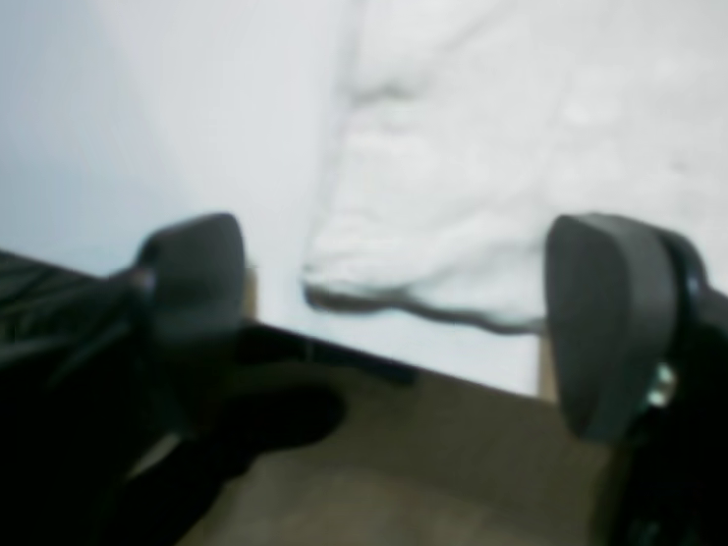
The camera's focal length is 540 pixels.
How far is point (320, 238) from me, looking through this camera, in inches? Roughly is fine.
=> 5 inches.
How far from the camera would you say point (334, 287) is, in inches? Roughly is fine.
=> 5 inches.
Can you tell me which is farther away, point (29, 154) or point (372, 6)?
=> Point (29, 154).
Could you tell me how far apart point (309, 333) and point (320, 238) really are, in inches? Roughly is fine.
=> 1 inch.
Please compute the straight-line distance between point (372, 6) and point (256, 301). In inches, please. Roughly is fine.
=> 3 inches.
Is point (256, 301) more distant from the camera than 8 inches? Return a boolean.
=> False
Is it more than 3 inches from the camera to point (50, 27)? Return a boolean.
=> True
